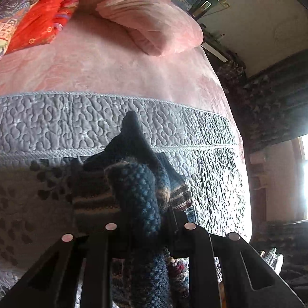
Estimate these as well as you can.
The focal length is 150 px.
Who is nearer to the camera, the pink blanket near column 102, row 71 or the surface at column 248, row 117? the pink blanket near column 102, row 71
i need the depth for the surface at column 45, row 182 around 0.222 meters
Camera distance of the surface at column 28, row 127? around 0.223 meters
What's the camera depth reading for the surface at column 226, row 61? around 1.350 meters
